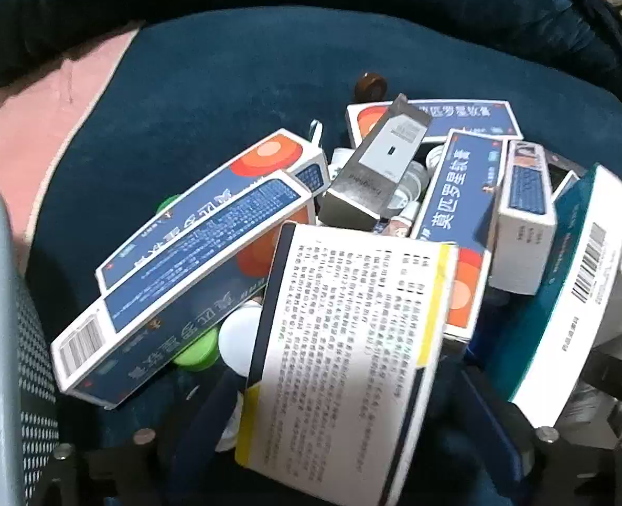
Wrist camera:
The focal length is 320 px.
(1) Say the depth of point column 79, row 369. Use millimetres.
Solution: Roughly 109 mm from the viewpoint.
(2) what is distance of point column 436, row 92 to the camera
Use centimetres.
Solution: Point column 436, row 92 sits about 25.4 cm away.
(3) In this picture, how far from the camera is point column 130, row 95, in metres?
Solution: Maybe 0.236 m.
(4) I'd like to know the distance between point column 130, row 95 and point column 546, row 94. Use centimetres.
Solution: Approximately 48.7 cm.
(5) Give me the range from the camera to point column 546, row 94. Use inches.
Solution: Estimated at 12.3 in.
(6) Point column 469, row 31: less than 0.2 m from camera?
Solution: No.
